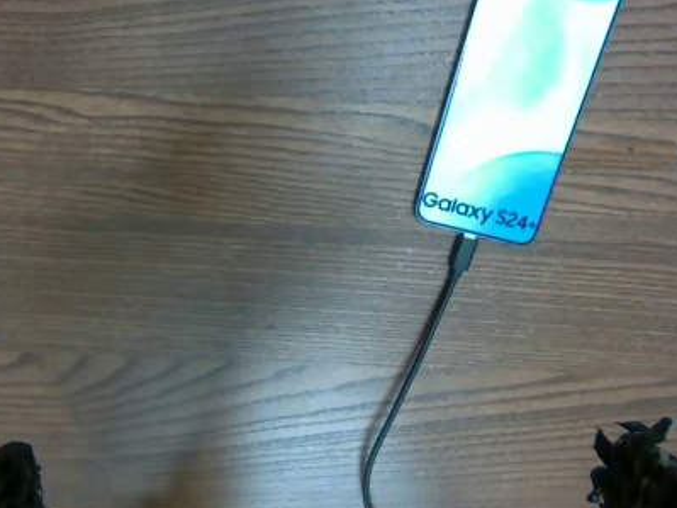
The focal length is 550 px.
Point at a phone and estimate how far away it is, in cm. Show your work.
Location: (545, 12)
Edge pixels: (455, 71), (578, 116)
Size in pixels = sqrt((578 - 455)**2 + (116 - 71)**2) = 131 px
True size ~ 7.5 cm
Distance = focal length * true size / size in pixels = 550 * 7.5 / 131 = 31.5 cm
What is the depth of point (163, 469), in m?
0.39
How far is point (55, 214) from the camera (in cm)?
33.0
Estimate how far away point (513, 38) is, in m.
0.30
